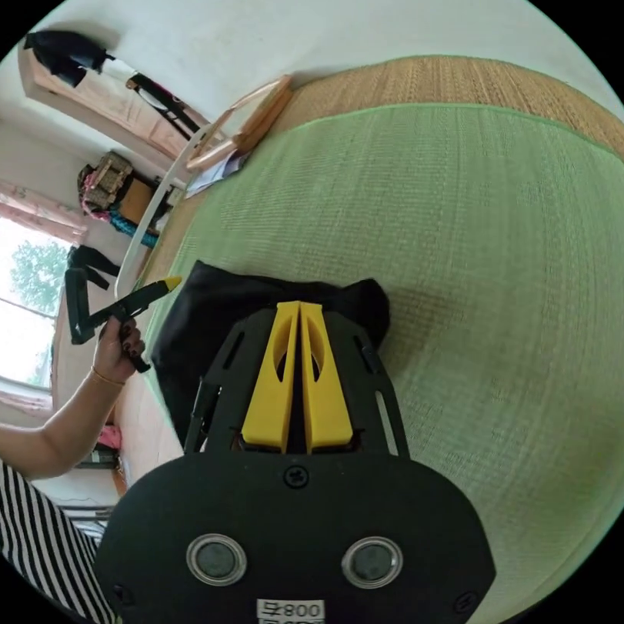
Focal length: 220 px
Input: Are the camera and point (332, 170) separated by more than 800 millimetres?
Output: no
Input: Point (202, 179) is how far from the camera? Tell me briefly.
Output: 595 millimetres or so.
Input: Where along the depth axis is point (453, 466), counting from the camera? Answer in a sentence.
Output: Its depth is about 151 millimetres.
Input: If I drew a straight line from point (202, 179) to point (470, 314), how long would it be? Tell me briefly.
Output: 802 millimetres
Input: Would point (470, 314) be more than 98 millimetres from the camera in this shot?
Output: yes
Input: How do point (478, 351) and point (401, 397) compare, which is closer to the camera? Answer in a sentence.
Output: It's point (478, 351).
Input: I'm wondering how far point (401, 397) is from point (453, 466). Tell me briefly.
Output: About 91 millimetres apart.
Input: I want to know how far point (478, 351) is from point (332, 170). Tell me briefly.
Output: 335 millimetres
